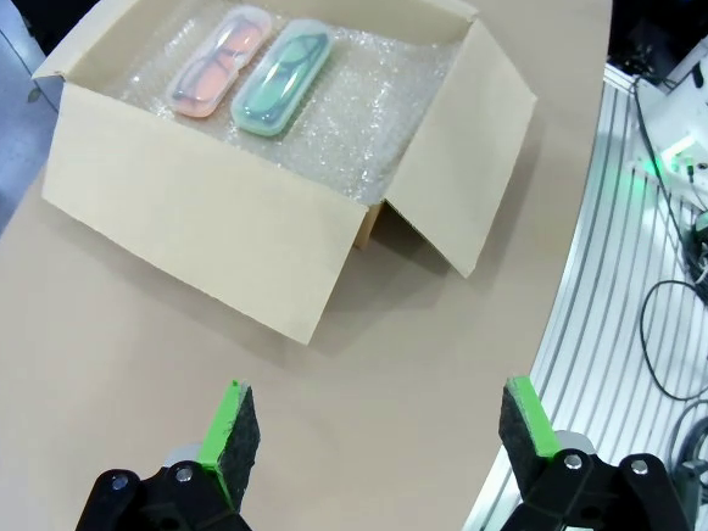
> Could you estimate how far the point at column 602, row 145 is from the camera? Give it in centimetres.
67.9 cm
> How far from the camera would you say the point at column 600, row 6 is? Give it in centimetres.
58.6 cm
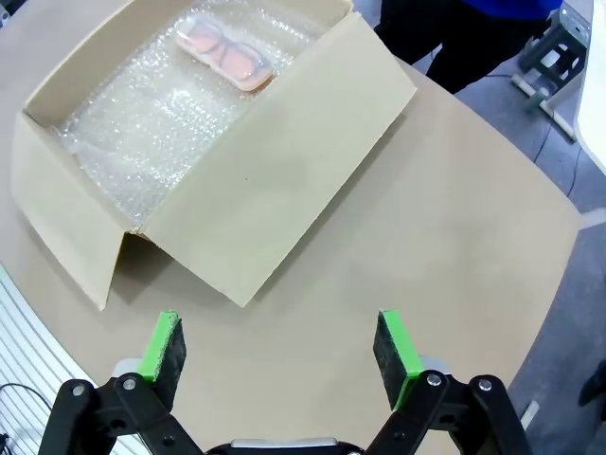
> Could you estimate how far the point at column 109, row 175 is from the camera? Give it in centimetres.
37.8 cm
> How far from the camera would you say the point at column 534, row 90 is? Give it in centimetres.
131.6 cm
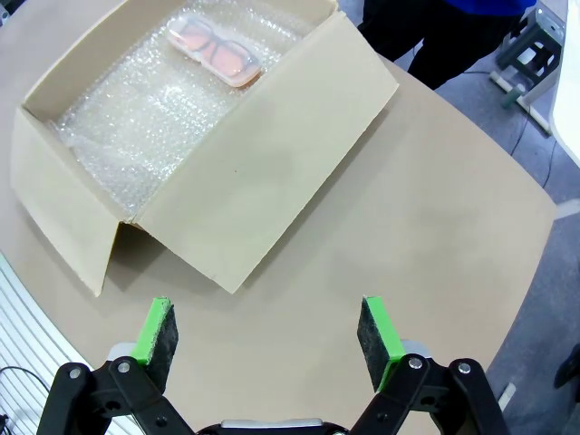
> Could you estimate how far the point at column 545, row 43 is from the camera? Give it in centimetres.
107.9 cm
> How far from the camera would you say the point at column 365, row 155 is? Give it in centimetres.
41.1 cm
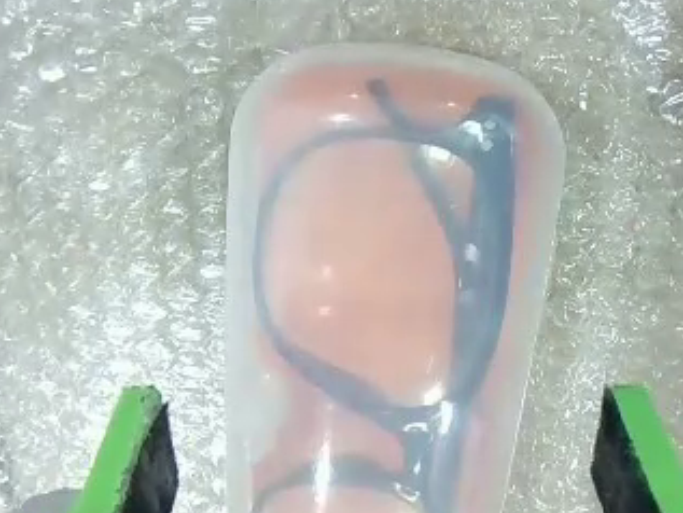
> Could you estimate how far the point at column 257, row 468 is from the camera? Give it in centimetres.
17.0 cm
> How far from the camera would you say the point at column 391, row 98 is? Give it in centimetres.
13.7 cm
